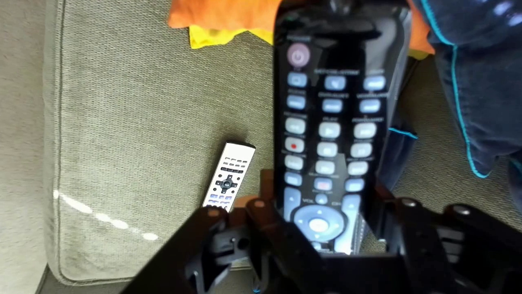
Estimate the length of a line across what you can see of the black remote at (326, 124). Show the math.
Real span ≈ 4.7 cm
Edge pixels: (274, 123), (387, 127)
Apparent span = √((387 − 274)² + (127 − 123)²) = 113 px
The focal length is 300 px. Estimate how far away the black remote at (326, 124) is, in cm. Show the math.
Distance from the camera = focal length × real span ÷ apparent span = 300 × 4.7 ÷ 113 = 12.5 cm
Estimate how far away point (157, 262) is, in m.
0.091
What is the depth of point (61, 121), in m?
0.410
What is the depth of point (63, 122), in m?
0.411
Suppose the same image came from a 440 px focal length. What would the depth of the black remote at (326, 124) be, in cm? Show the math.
Distance from the camera = focal length × real span ÷ apparent span = 440 × 4.7 ÷ 113 = 18.3 cm
